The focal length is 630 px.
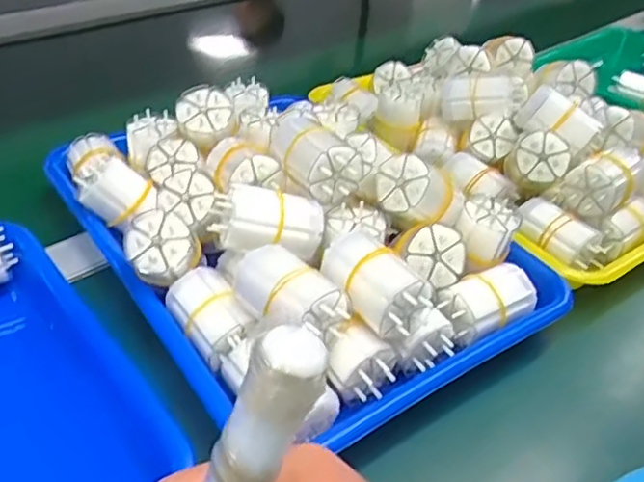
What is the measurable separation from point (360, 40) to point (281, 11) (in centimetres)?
48.5

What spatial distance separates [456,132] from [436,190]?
177mm

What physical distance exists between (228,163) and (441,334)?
0.568 ft

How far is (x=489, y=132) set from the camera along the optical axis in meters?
0.515

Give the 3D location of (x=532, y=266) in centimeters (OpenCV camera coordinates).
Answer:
(14.4, 1.8, 43.3)

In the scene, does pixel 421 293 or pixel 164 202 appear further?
pixel 164 202

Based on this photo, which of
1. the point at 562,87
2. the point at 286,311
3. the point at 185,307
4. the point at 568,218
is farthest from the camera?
the point at 562,87

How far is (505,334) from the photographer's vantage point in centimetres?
38.7

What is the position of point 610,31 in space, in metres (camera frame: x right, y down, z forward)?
(0.422, -0.306, 0.921)

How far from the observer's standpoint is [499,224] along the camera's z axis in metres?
0.403

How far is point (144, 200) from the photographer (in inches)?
16.59

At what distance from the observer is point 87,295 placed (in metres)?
0.424

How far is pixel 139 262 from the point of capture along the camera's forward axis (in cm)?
35.7

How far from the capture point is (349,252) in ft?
1.156

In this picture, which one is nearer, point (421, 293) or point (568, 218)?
point (421, 293)

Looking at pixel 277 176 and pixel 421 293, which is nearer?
pixel 421 293

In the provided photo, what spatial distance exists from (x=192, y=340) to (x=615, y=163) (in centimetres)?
32.4

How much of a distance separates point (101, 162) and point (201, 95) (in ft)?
0.274

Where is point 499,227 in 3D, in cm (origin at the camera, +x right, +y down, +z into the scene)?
(11.3, -0.8, 40.2)

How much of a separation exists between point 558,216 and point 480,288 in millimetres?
112

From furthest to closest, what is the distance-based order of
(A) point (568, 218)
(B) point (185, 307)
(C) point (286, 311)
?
(A) point (568, 218) → (B) point (185, 307) → (C) point (286, 311)

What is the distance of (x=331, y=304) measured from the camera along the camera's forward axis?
0.318 metres

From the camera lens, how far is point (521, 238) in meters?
0.456
